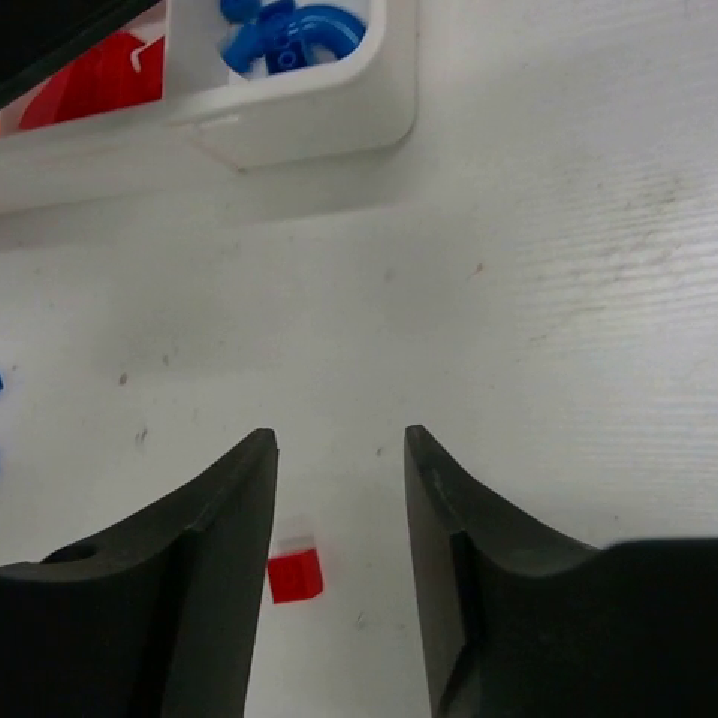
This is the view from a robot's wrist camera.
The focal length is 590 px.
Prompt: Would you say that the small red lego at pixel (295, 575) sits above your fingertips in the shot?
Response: No.

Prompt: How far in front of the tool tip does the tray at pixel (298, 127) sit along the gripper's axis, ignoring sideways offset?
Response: Approx. 10.3 cm.

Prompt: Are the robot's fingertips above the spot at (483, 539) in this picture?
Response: Yes.

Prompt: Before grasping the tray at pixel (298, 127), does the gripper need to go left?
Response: Yes.

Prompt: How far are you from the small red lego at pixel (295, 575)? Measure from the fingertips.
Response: Approx. 8.6 cm.

